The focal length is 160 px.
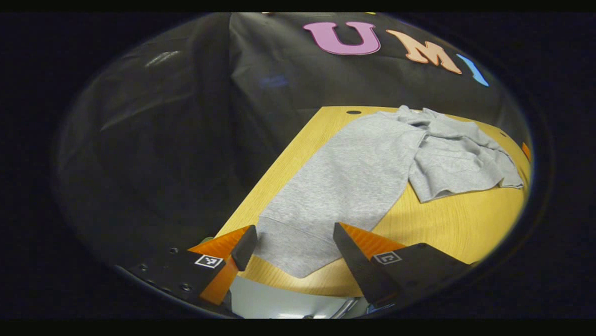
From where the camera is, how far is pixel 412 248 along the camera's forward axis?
6.4 cm

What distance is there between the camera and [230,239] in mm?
101

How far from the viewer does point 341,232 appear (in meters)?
0.118

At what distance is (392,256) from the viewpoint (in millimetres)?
62

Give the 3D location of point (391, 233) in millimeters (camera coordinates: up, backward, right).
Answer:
(-77, -133, 98)

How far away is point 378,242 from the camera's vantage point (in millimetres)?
89

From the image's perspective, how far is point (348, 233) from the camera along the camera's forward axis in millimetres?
108

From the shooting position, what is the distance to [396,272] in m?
0.046

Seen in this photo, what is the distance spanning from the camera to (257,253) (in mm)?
136

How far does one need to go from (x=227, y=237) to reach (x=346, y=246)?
0.090 metres

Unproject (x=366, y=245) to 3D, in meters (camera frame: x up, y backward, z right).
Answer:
(-0.058, -0.087, 0.046)

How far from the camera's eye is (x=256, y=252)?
136 mm

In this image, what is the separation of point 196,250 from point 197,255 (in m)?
0.018

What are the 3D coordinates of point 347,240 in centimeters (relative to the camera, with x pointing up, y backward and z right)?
(-6.1, -10.3, 3.7)

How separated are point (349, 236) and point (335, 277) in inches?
2.02
